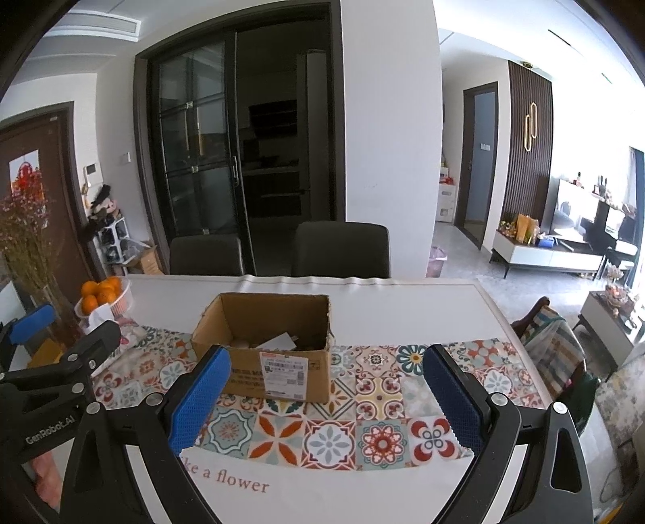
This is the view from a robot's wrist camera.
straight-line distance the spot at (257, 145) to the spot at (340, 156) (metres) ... 2.23
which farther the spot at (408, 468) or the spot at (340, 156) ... spot at (340, 156)
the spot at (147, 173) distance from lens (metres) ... 1.45
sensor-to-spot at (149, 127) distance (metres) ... 1.30
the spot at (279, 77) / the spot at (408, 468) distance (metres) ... 3.63
